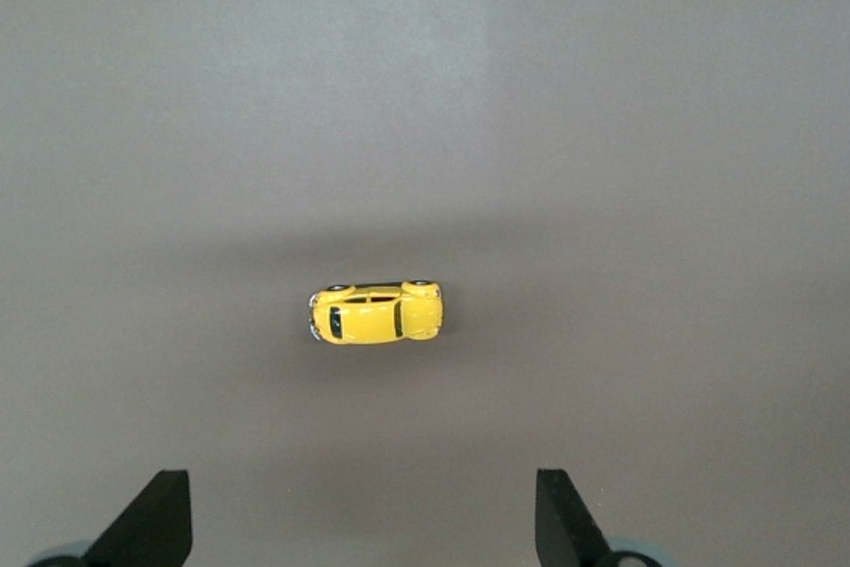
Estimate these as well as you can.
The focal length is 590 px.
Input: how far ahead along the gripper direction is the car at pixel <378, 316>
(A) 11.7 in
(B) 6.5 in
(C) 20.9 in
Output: A
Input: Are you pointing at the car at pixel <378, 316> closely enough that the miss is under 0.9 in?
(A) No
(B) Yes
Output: B
